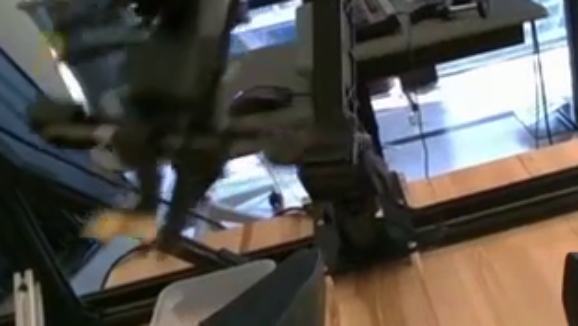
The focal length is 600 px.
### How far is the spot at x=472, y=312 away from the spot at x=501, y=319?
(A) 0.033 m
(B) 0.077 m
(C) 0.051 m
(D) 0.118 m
A

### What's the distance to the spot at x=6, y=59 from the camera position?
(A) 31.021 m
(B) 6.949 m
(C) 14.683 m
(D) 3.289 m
D

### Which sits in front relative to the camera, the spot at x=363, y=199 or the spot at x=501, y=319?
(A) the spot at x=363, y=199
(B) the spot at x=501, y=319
B

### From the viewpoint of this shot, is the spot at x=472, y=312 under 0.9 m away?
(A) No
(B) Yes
B

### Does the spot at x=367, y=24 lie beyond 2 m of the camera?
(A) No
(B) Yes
A

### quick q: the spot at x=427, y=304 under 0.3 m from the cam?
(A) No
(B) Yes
A

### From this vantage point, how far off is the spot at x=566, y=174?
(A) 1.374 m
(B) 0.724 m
B

